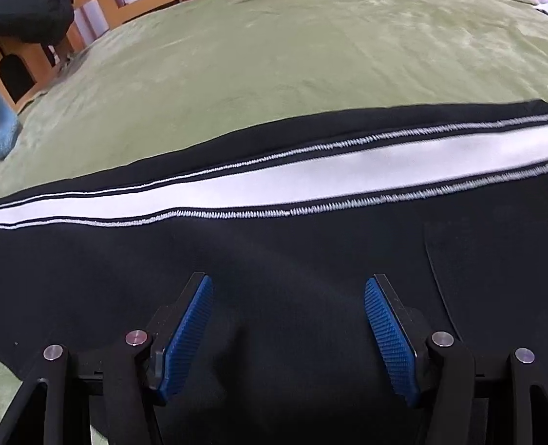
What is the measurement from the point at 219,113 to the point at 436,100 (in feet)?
0.792

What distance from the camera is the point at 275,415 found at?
4.79 inches

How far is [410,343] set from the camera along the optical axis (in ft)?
0.253

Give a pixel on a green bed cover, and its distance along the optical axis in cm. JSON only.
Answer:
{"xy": [306, 41], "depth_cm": 40.3}

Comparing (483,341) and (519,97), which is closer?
(483,341)

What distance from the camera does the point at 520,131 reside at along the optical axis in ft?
0.544

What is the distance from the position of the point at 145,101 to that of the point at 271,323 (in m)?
0.401

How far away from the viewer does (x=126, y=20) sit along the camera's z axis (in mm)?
821

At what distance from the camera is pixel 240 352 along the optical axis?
144 mm

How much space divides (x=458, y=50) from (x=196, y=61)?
0.424 m

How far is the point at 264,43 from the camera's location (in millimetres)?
431

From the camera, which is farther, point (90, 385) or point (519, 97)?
point (519, 97)

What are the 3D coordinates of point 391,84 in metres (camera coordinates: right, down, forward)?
(0.130, -0.152, 0.290)

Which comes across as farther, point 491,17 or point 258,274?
point 491,17

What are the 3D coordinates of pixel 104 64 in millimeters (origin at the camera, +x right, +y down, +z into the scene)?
(-475, -423, 645)

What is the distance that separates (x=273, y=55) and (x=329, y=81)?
131 millimetres

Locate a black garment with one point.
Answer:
(24, 11)

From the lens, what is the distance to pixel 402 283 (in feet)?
0.481

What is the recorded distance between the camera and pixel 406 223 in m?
0.164
